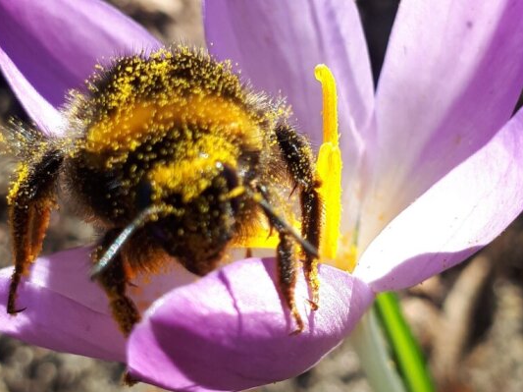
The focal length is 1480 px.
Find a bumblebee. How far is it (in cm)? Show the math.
Pixel: (169, 174)
Endpoints: (18, 171), (317, 181)
Size in the image = √((317 − 18)² + (181 − 171)²) = 299 px
Actual size ≈ 1.4 cm
Depth = focal length × actual size ÷ size in the image = 1480 × 1.4 ÷ 299 = 6.9 cm
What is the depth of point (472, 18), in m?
0.085
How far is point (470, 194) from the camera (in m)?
0.079
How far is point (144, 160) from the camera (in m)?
0.067
